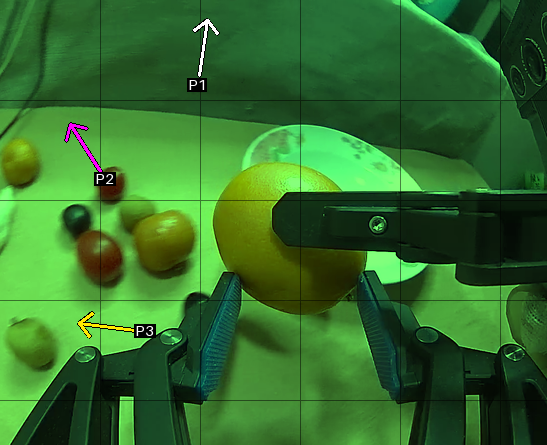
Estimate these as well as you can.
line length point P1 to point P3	25.3 centimeters
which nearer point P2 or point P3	point P3
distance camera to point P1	22.0 centimeters
